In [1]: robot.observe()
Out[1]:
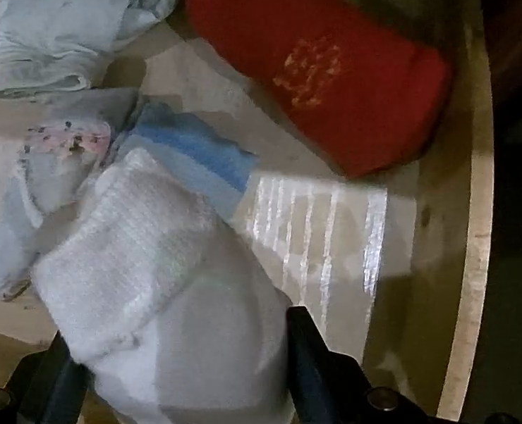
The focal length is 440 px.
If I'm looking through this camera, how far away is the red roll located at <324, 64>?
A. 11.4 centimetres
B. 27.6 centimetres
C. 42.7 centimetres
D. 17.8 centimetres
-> D
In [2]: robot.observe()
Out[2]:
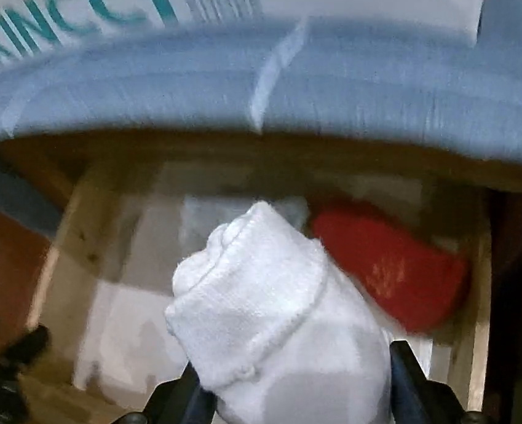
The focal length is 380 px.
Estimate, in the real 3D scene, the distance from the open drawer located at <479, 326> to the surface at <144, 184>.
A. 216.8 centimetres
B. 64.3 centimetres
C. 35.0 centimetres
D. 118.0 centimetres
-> C
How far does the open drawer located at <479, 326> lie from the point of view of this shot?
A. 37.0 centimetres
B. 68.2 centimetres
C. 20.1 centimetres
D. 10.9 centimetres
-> C
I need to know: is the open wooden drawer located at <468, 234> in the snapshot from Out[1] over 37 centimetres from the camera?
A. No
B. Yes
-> A
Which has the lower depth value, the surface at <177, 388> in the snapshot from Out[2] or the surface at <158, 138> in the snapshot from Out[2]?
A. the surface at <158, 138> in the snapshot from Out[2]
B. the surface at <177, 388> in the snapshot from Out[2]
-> B
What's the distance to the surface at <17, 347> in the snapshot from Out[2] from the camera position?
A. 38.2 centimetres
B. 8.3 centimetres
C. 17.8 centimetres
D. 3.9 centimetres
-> C
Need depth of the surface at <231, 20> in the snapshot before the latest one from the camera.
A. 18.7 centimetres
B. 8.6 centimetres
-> A
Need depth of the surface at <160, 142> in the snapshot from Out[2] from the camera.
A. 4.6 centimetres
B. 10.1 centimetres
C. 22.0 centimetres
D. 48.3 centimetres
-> C
